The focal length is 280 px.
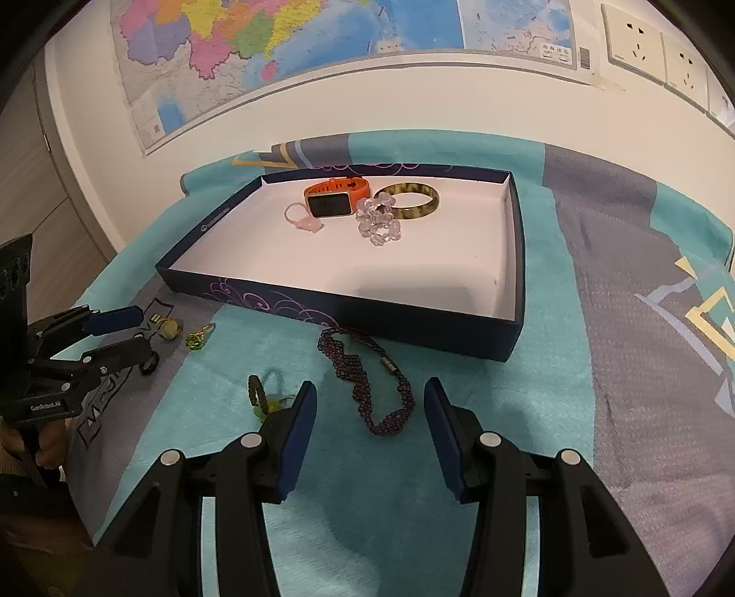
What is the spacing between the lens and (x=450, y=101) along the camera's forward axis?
255mm

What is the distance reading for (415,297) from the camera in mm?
171

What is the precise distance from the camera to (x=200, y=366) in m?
0.165

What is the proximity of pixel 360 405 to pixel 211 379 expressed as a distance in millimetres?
100

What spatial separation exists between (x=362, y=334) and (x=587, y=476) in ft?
0.424

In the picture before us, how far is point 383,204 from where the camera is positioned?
0.219 meters

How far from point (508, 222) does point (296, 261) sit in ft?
0.575

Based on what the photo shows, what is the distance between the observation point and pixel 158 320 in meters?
0.208

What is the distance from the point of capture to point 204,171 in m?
0.448

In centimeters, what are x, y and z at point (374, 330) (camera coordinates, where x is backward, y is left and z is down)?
(-15.0, -0.3, 0.7)

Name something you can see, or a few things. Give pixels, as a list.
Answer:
- dark bead necklace (362,381)
- pink ring (300,221)
- crystal bracelet (378,223)
- bangle (415,199)
- map (275,42)

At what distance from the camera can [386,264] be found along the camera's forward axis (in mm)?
196

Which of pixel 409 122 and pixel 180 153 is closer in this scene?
pixel 409 122

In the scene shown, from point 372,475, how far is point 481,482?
0.198 ft

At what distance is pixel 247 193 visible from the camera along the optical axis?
11.91 inches

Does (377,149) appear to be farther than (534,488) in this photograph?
Yes

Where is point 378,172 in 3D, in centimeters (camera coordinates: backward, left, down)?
(-26.4, -0.9, -15.1)

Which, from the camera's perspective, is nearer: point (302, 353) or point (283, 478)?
point (283, 478)
